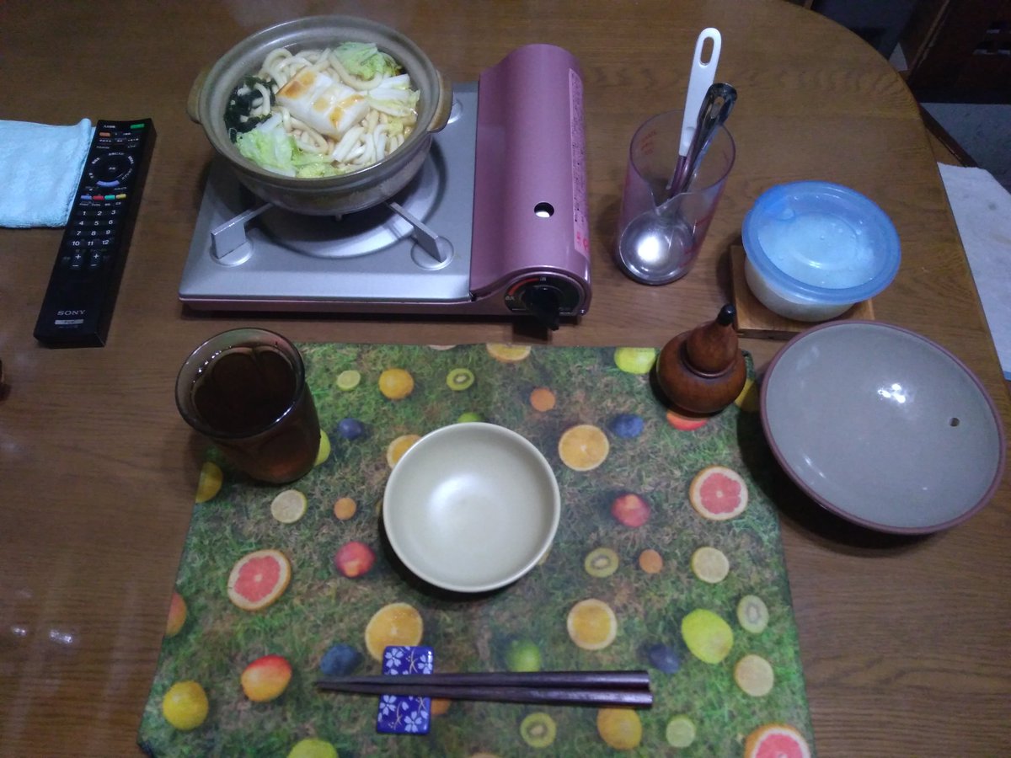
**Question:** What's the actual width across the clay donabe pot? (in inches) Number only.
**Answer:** 8.1

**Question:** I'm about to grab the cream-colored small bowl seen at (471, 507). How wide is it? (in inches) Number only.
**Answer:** 5.1

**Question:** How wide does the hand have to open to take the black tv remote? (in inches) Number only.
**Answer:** 2.2

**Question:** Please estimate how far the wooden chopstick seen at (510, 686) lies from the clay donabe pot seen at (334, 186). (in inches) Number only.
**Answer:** 15.1

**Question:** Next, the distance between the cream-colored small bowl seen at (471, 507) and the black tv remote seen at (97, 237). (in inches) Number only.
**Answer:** 16.0

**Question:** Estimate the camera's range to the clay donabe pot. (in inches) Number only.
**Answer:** 26.2

